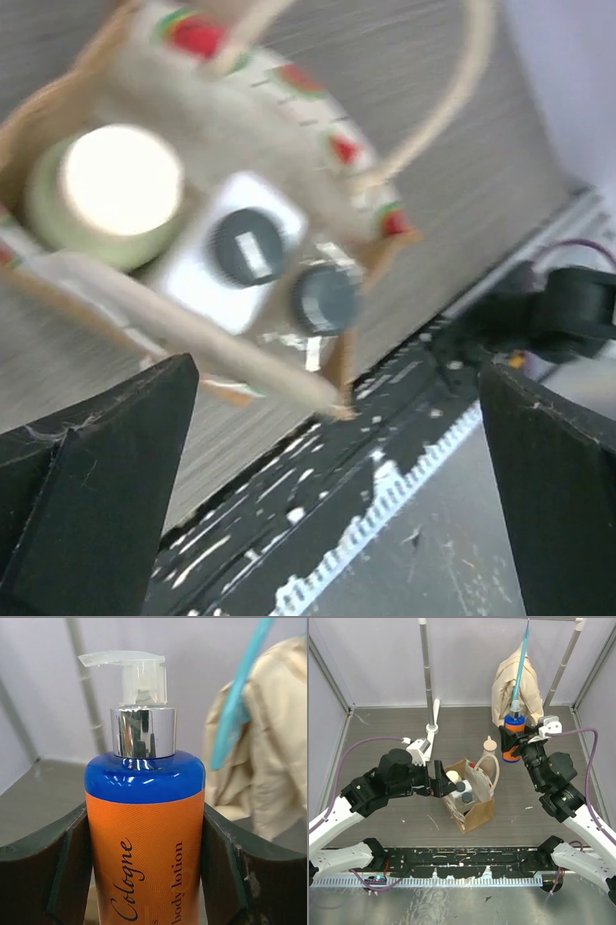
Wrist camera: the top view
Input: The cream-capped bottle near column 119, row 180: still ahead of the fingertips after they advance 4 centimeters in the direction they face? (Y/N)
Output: Y.
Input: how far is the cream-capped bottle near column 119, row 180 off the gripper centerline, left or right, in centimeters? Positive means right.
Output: -9.5
